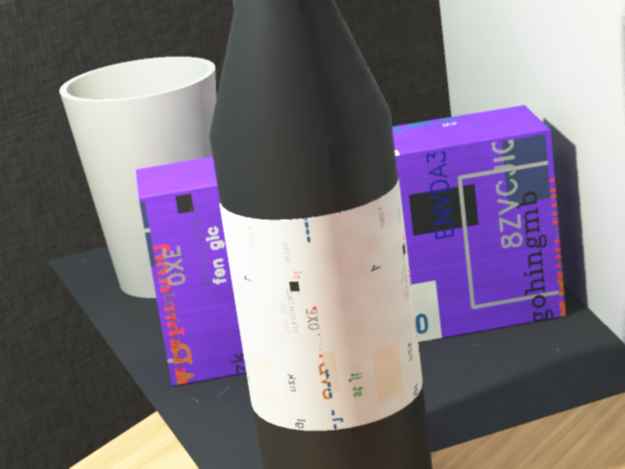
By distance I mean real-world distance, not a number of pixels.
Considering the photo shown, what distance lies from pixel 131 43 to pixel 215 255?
41.8 centimetres

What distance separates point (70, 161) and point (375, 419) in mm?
521

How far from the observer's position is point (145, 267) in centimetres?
76.0

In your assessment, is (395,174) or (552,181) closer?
(395,174)

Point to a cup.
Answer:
(137, 143)

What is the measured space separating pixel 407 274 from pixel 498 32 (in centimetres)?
24.2

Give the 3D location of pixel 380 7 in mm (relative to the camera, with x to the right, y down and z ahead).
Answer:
(54, -181, 1263)

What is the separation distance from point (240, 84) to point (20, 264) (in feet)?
1.683

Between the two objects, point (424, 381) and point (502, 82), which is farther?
point (502, 82)

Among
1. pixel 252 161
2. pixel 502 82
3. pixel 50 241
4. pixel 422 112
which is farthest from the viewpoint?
pixel 422 112

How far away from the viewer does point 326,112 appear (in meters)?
0.495

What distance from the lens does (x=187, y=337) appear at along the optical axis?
0.663m

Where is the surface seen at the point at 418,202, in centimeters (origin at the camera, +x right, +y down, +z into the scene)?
(4.4, -1.3, 65.7)

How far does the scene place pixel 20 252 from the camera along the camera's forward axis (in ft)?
3.221

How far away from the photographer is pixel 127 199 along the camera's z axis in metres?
0.745

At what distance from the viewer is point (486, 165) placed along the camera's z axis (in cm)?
65.6

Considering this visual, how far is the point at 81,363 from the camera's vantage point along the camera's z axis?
1.036 m

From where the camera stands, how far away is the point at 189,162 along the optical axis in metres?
0.675
